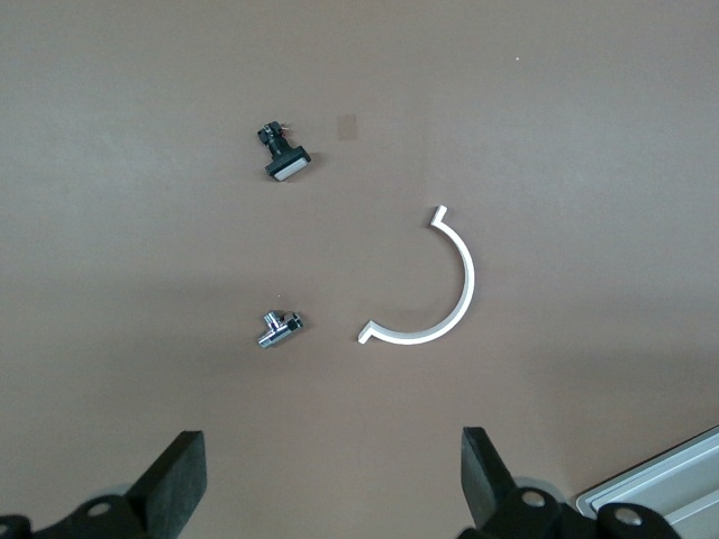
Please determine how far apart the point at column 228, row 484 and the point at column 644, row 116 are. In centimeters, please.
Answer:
70 cm.
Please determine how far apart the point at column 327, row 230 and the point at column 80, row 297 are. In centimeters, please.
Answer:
33 cm.
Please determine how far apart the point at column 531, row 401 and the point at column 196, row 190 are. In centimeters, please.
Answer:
50 cm.
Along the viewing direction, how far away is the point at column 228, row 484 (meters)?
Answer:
0.59 m.
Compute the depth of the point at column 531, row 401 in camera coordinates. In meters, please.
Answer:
0.56 m.
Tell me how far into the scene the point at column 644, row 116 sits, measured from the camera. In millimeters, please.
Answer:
507 mm.
